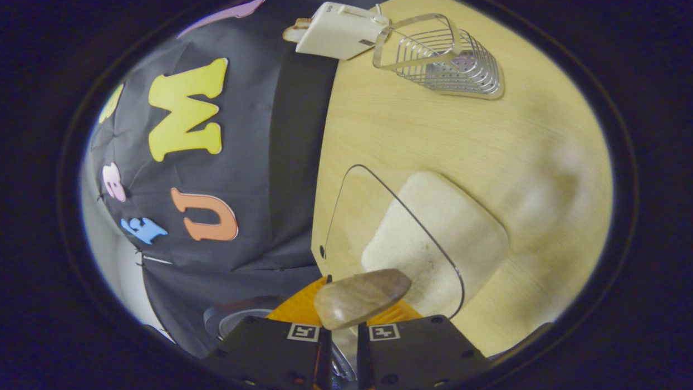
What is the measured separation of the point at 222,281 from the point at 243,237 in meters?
0.420

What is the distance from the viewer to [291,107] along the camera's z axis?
502mm

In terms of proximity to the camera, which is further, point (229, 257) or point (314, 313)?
point (229, 257)

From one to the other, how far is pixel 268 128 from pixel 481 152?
22.00 inches

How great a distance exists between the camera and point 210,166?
0.493 metres

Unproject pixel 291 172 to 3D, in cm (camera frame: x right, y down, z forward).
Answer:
(-20.1, -9.9, 66.0)

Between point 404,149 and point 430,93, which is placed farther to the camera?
point 404,149

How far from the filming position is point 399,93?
0.282 metres

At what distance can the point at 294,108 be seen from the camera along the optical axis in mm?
509

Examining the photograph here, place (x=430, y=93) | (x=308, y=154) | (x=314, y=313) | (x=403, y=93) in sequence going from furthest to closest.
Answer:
1. (x=308, y=154)
2. (x=403, y=93)
3. (x=430, y=93)
4. (x=314, y=313)

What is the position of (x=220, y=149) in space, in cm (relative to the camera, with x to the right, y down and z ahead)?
(-40.4, -18.2, 47.7)

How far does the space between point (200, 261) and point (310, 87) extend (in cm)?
106.9

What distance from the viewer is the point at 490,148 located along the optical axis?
167 millimetres

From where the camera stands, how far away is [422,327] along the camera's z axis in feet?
0.203

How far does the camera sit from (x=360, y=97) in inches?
15.32

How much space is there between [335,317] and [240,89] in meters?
0.610

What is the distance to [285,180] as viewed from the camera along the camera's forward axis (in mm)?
666

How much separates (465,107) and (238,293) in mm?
1242

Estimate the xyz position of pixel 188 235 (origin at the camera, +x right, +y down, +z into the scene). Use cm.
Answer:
(-73.0, 18.8, 58.9)

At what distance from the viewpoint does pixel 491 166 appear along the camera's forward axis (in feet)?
0.556

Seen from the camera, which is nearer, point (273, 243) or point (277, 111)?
point (277, 111)

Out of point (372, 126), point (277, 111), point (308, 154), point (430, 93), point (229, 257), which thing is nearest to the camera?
point (430, 93)
